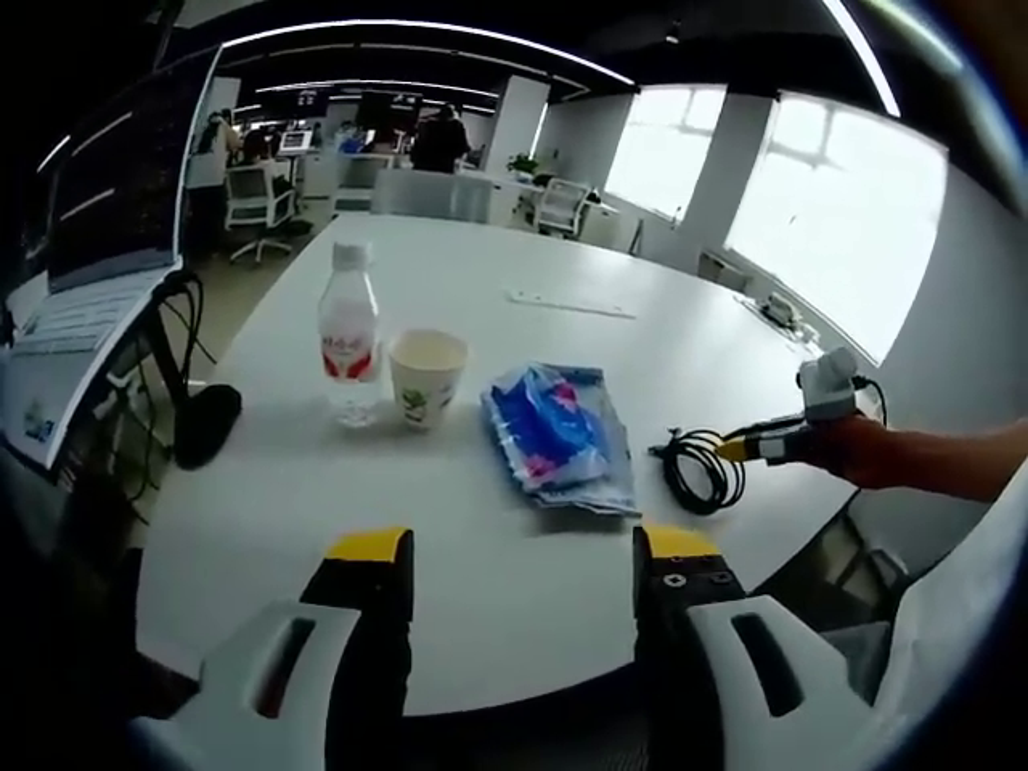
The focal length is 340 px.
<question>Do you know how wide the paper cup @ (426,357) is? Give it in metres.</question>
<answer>Around 0.062 m</answer>
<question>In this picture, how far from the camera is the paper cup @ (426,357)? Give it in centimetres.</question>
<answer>Around 30.5 cm</answer>
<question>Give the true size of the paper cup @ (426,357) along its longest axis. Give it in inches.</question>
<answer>Around 3.5 in</answer>
